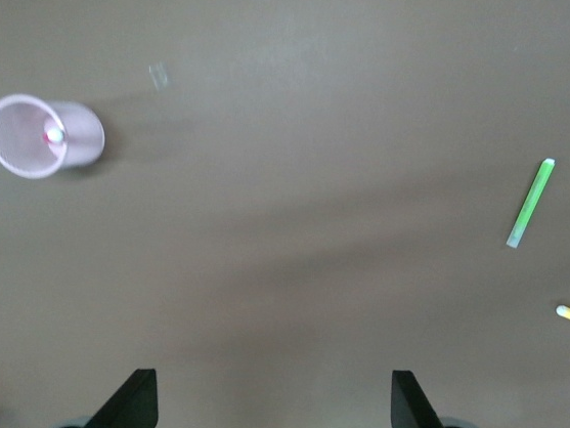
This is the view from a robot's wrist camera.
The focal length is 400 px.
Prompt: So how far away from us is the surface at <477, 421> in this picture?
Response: 64.2 cm

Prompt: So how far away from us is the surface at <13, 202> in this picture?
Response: 57.9 cm

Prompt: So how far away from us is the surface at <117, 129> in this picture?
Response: 54.4 cm

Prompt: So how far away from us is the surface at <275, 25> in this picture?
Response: 50.0 cm

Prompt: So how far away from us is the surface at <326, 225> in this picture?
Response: 56.8 cm

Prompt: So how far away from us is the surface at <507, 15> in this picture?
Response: 48.5 cm

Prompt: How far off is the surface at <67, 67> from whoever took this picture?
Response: 52.5 cm

